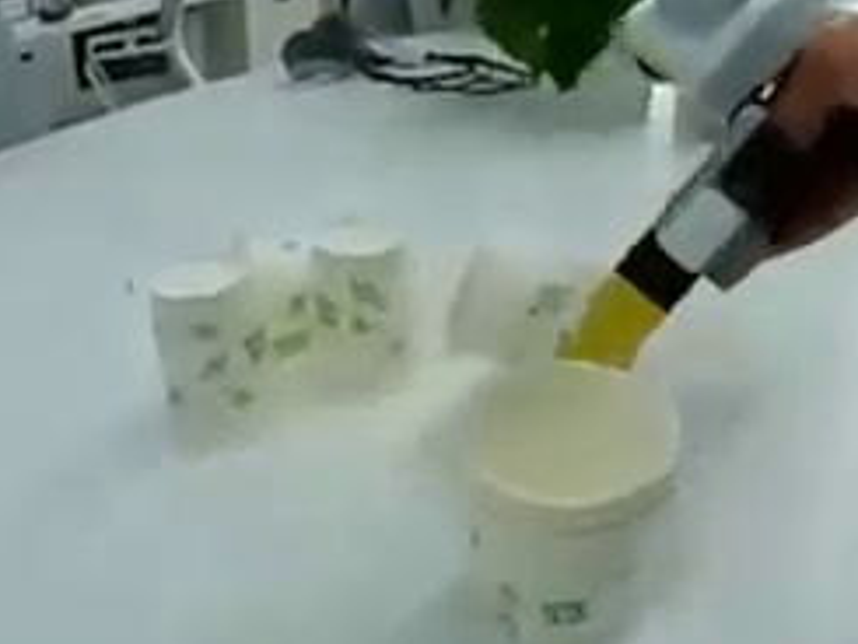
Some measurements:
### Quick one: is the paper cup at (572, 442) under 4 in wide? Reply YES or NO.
YES

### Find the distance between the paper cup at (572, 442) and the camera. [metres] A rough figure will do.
About 0.25 m from the camera.

